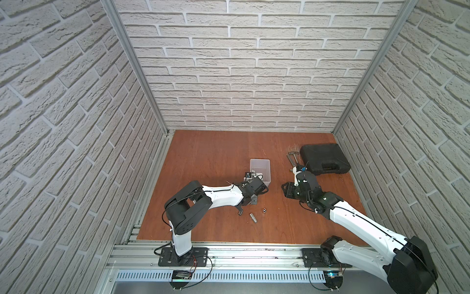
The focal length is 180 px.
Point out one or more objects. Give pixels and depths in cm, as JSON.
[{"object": "long silver socket", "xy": [252, 216], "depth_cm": 86.0}, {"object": "aluminium frame rail", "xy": [102, 281], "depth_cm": 70.8}, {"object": "black plastic tool case", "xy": [317, 159], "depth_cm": 101.4}, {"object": "aluminium base rail", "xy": [263, 263], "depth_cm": 74.8}]
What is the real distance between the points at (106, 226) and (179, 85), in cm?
75.6
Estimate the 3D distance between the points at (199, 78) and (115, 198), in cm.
71.1
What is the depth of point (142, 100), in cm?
97.9
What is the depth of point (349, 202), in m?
0.92
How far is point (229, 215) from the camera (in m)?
0.87
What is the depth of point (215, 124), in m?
1.23
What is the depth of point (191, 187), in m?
0.51
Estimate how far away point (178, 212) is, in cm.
48.3
